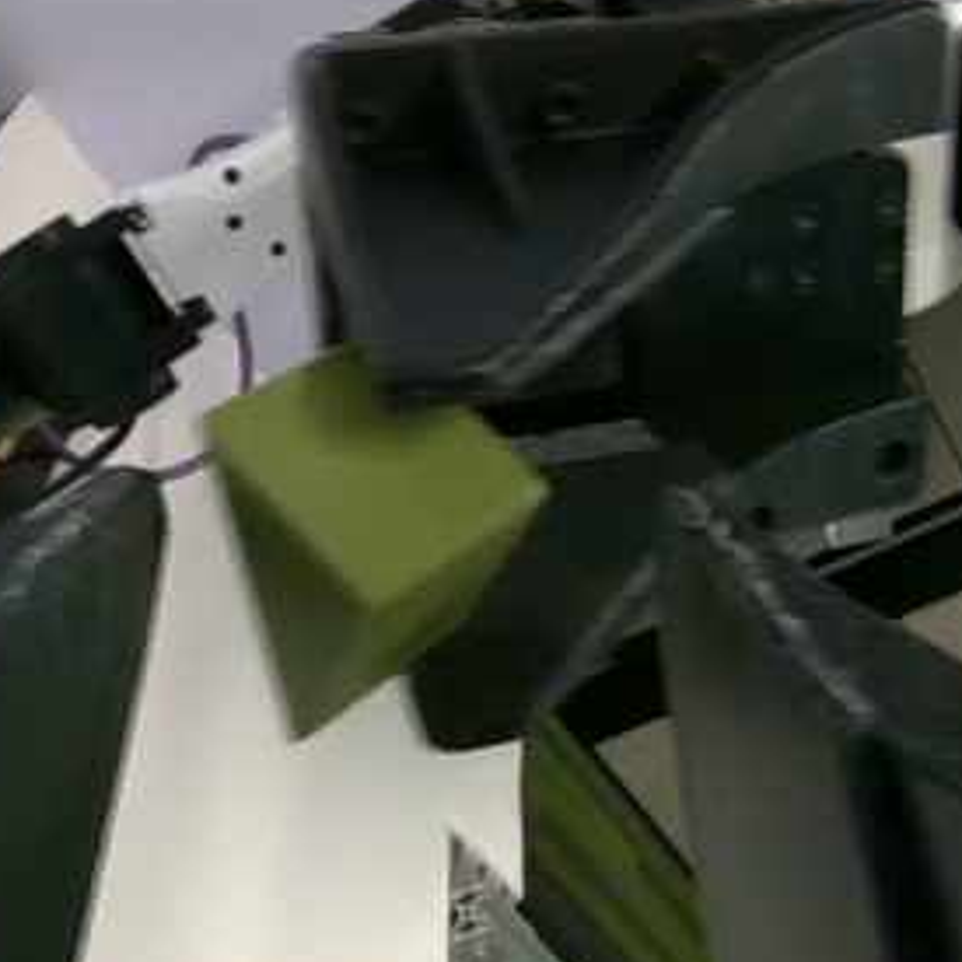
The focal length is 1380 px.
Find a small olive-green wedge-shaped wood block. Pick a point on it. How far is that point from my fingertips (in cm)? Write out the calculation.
Where the fingertips would meet: pixel (398, 506), depth ≈ 14.9 cm
Small olive-green wedge-shaped wood block: pixel (379, 515), depth ≈ 14.1 cm
Forward = object depth - fingertip depth = 14.1 - 14.9 = -0.8 cm
Right of the fingertips ≈ -0.2 cm
Down from the fingertips ≈ 0.0 cm
Straight-line distance = sqrt(forward^2 + right^2 + down^2) = sqrt((-0.8)^2 + (-0.2)^2 + 0.0^2) = 0.8 cm
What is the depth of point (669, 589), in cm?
13.1
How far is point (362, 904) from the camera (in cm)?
77.4
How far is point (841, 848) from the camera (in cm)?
7.5
